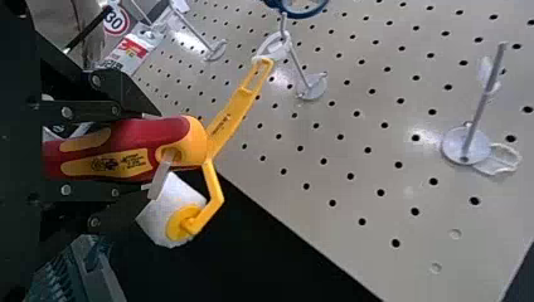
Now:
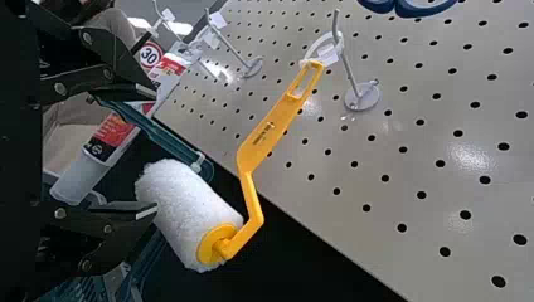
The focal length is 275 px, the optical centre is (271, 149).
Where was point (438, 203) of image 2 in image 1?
[362, 183]
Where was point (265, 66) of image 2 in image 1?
[228, 50]
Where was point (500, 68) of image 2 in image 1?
[423, 70]
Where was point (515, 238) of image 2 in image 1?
[412, 210]
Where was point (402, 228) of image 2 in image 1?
[332, 203]
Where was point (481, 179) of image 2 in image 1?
[396, 164]
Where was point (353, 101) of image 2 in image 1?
[303, 91]
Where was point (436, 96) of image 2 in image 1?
[372, 91]
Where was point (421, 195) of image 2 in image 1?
[350, 177]
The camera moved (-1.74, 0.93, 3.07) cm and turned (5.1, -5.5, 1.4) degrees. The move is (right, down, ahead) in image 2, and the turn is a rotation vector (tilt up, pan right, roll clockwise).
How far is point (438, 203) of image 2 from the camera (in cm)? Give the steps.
In image 1: (362, 183)
Lens distortion: small
With the camera's turn undone = (362, 183) rotated by (-5.1, 5.5, -1.4) degrees = (395, 207)
Disparity in x = 395 - 438 = -43 px
Pixels from centre = 395 - 271 = 124 px
Depth = (focal length · move right - pixels from centre · move ahead) / disparity = (275 · (-1.74) - 124 · 3.07) / (-43) = (-478.5 - 380.68) / (-43) = -859.18 / (-43) = 20.0 cm
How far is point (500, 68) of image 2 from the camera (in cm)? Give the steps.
In image 1: (423, 70)
Lens distortion: small
With the camera's turn undone = (423, 70) rotated by (-5.1, 5.5, -1.4) degrees = (454, 88)
Disparity in x = 454 - 500 = -46 px
Pixels from centre = 454 - 271 = 183 px
Depth = (focal length · move right - pixels from centre · move ahead) / disparity = (275 · (-1.74) - 183 · 3.07) / (-46) = (-478.5 - 561.81) / (-46) = -1040.31 / (-46) = 22.6 cm
